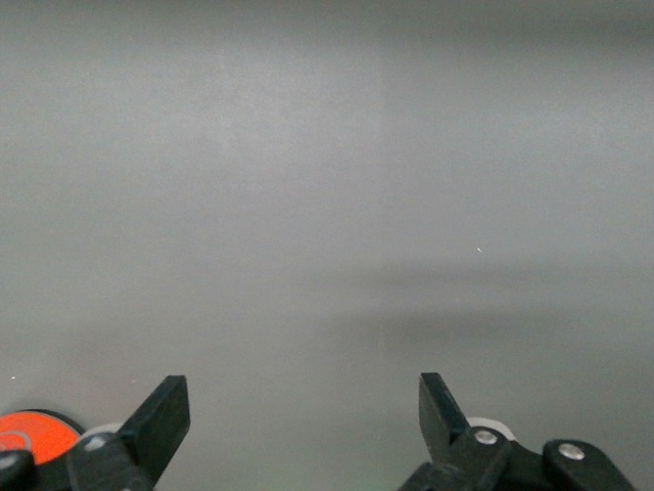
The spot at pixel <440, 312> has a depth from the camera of 0.570 m.
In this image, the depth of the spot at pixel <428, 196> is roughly 0.540 m.
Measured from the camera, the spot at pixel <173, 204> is 0.545 m away.
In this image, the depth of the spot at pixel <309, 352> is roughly 0.584 m.
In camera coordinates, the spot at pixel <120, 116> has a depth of 0.523 m.
